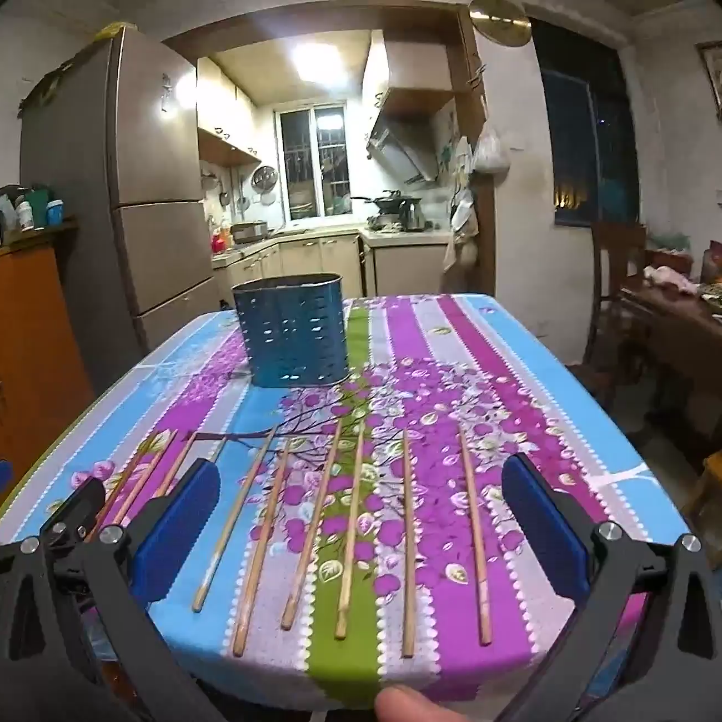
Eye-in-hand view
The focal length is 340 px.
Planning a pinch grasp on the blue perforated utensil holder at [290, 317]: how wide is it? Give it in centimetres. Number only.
13.8
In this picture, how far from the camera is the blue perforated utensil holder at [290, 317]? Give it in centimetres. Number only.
42.1
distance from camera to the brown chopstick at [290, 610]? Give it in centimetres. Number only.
18.6
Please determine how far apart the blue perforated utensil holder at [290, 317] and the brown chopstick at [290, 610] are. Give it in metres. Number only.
0.331
